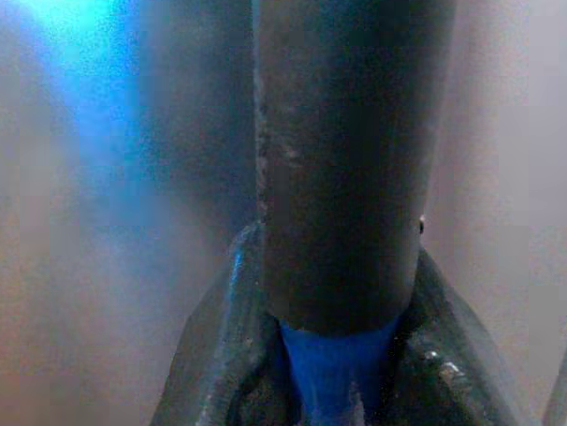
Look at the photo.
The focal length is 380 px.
Q1. Can you tell how far the spot at pixel (201, 318) is from the camera?
A1. 7 centimeters

Q2. How distant is the spot at pixel (171, 405) from the spot at pixel (369, 418)?
A2. 3 centimeters

Q3. I'd like the distance from the camera to the spot at pixel (250, 248).
A3. 7 centimeters

Q4. what is distance of the spot at pixel (362, 397) to the camera
A4. 7 centimeters

Q5. From this vantage point, how far off is the spot at pixel (171, 405)?
A5. 6 centimeters

Q6. Can you tell how far the spot at pixel (439, 303) is from the camera?
A6. 6 centimeters

